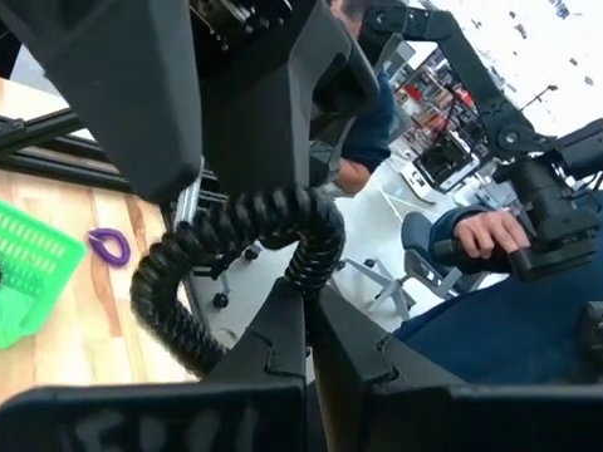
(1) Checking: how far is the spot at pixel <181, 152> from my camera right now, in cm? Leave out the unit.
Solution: 6.4
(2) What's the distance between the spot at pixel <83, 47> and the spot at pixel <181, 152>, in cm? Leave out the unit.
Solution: 2.9
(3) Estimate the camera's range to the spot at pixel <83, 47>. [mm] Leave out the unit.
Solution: 70
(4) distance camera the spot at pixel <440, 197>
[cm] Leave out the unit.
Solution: 422.2
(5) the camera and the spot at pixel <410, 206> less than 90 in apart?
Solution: no
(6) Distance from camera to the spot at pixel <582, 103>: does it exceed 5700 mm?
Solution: no
